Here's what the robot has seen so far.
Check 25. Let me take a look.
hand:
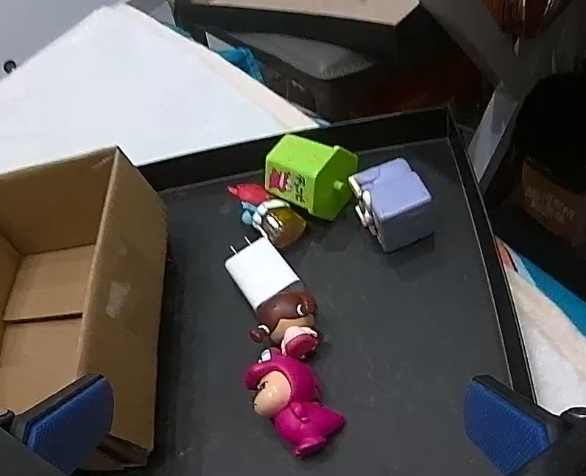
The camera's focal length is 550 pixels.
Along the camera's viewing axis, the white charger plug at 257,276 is 0.358 metres out.
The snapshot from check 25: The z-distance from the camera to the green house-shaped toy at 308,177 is 0.363 metres.
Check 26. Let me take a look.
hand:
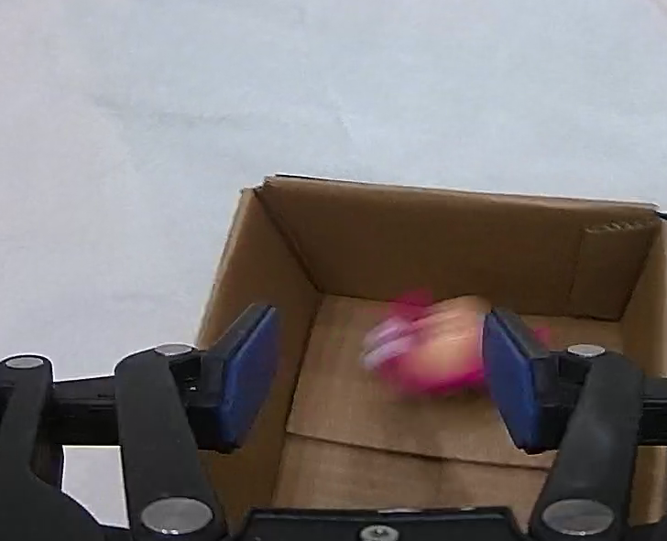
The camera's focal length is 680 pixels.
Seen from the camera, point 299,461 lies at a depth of 0.285 metres.
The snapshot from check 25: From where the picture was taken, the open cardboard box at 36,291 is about 0.406 metres away.
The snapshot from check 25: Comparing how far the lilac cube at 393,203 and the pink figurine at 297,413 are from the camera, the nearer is the pink figurine.
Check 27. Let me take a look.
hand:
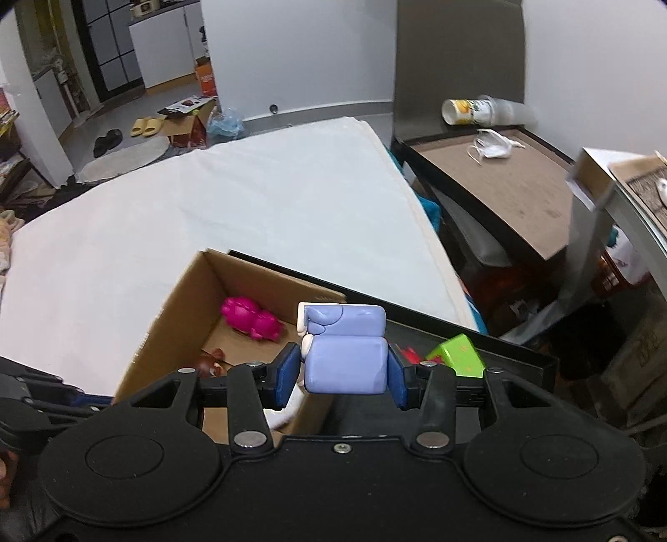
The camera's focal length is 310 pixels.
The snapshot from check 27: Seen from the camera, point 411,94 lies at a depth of 0.600 metres.
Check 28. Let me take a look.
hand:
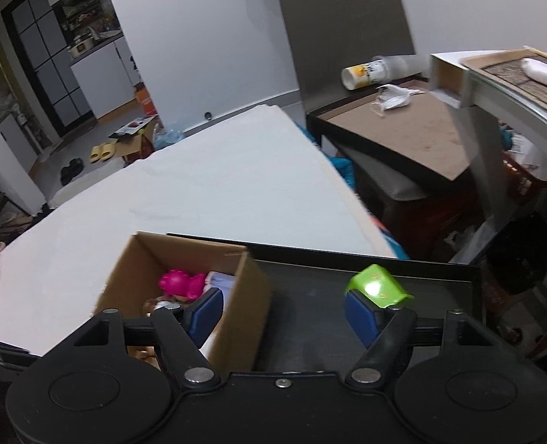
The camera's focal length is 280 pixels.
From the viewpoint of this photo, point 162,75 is 1.260 metres away.
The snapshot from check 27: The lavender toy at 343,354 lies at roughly 0.121 metres from the camera.
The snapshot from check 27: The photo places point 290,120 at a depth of 1.404 metres.
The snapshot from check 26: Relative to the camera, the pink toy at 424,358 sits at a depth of 0.251 metres.
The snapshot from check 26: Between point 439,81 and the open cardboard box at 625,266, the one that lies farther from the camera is point 439,81.
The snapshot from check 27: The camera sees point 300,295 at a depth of 0.266 metres.
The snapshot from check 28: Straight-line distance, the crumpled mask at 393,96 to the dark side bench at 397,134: 0.159 metres.
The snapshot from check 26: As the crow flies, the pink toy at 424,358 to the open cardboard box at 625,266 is 0.081 metres.
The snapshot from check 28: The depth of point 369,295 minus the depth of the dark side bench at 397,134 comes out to -0.258 metres.
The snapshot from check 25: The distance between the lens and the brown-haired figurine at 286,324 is 0.330 metres.
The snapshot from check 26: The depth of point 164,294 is 0.349 metres.
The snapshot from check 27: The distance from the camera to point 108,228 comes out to 0.443 metres.
